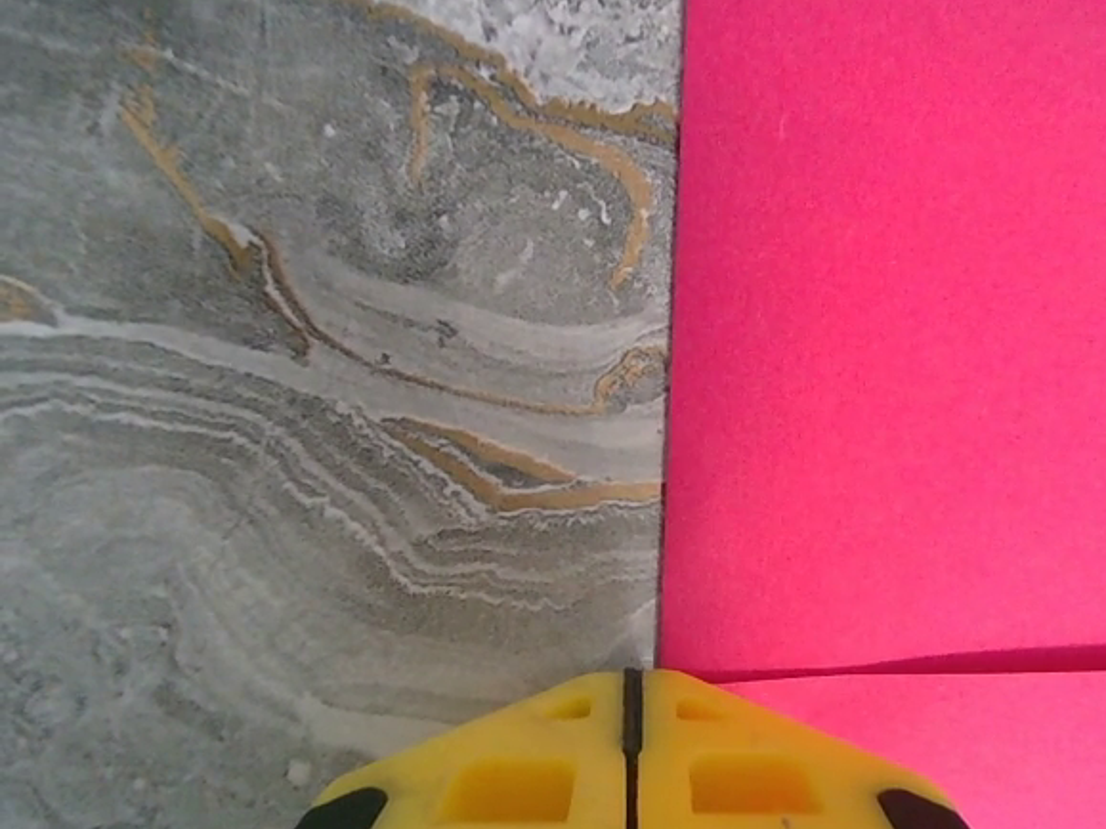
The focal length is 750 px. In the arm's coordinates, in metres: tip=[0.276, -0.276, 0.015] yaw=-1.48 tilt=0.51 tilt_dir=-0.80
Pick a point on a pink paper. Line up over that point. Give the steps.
Pink paper: at (1045, 761)
Where the gripper would land: (626, 708)
Offset right in the picture: about 0.067 m
Offset up in the picture: about -0.019 m
Picture right, in the arm's axes = (cos(yaw), sin(yaw)) = (cos(-1.48), sin(-1.48)) = (0.091, -0.996)
Picture up, in the arm's axes = (-sin(yaw), cos(yaw)) = (0.996, 0.091)
Move = offset right * picture right + offset up * picture up = 0.067 * (0.091, -0.996) + (-0.019) * (0.996, 0.091) = (-0.013, -0.068) m
Goal = tip + move = (0.276, -0.276) + (-0.013, -0.068) = (0.263, -0.344) m
Distance to move = sqrt((-0.013)^2 + (-0.068)^2) = 0.069 m
Lined up to begin with (within 0.02 m)? 0.069 >= 0.02, so no
